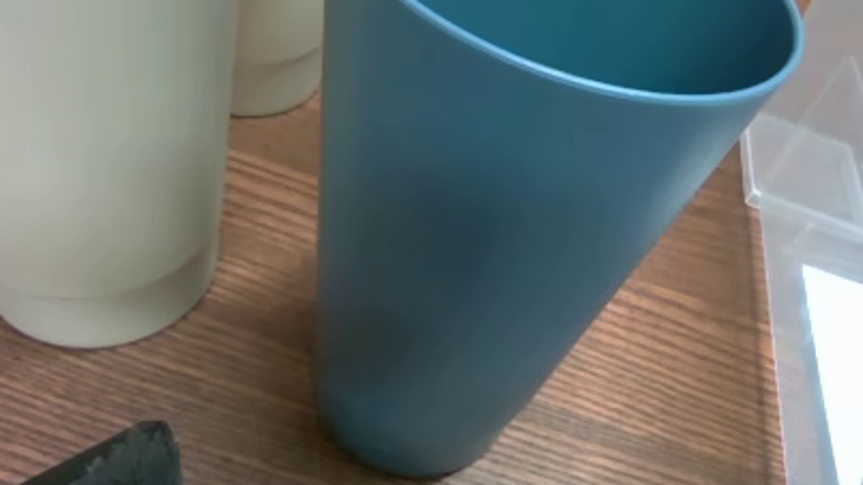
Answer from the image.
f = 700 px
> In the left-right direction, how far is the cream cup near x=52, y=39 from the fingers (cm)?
left: 9.2
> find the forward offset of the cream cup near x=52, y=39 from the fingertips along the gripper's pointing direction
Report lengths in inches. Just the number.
2.5
